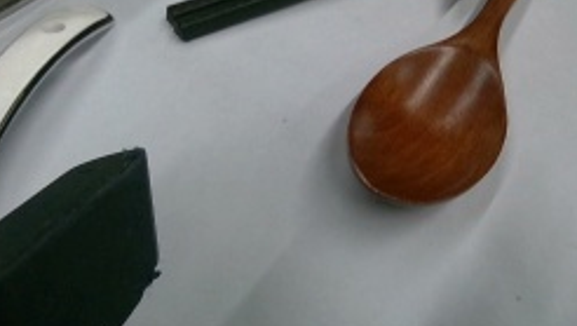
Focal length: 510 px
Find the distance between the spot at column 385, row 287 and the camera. Somewhere near 128 millimetres.
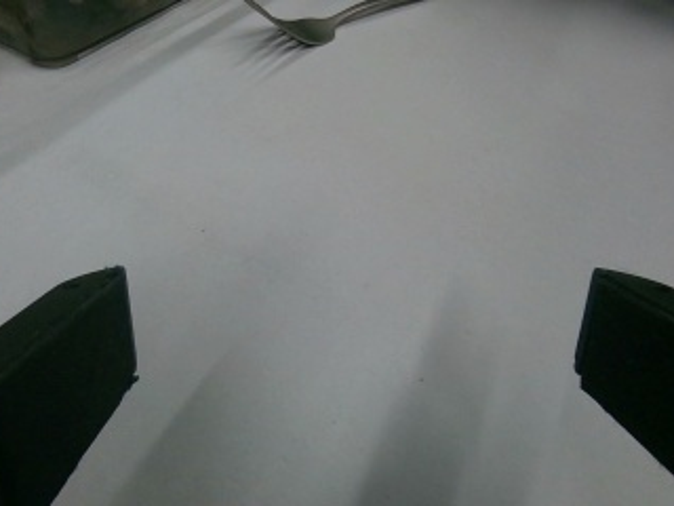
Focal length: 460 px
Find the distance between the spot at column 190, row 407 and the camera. Somewhere near 114 millimetres.
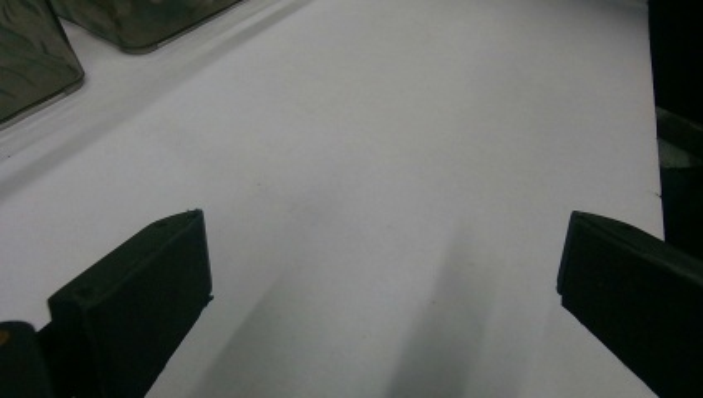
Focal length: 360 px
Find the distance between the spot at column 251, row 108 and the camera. Somewhere near 173 millimetres.
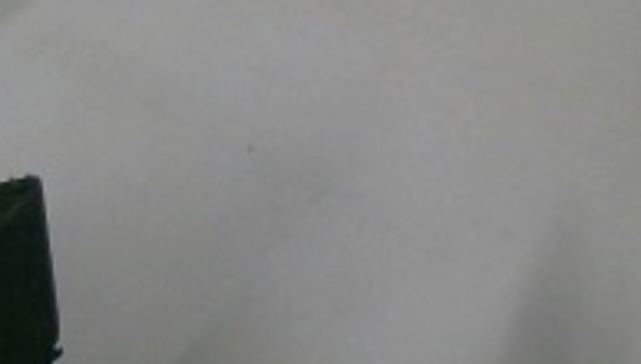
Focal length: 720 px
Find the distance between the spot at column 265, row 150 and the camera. Somewhere near 153 millimetres.
